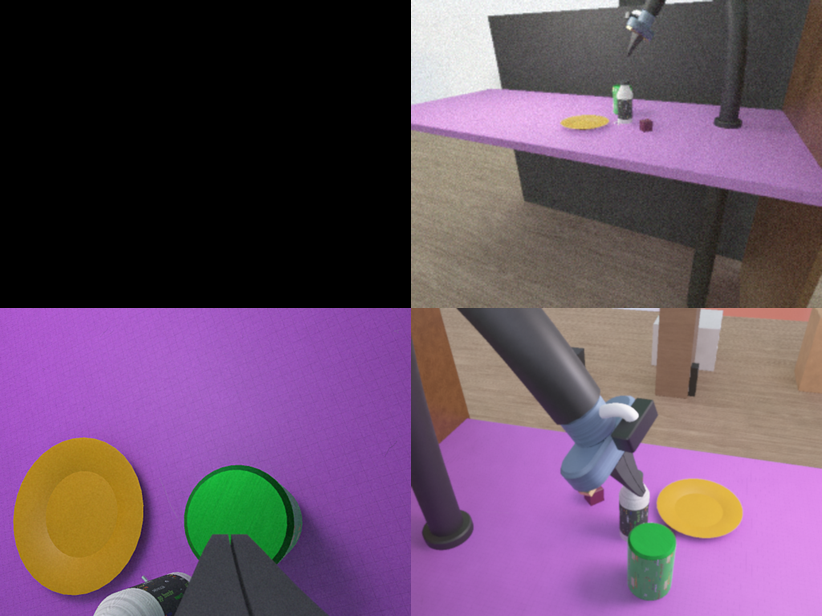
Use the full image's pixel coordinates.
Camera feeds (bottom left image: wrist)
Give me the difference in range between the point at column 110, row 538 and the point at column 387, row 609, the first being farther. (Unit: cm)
9 centimeters.
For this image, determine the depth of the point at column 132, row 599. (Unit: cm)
24 centimeters.
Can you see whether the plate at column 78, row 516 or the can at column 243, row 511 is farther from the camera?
The plate.
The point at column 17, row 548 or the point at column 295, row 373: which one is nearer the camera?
The point at column 295, row 373.
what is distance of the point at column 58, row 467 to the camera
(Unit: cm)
40 centimeters.
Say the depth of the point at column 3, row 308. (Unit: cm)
48 centimeters.
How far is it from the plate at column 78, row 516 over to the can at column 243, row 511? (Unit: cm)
24 centimeters.
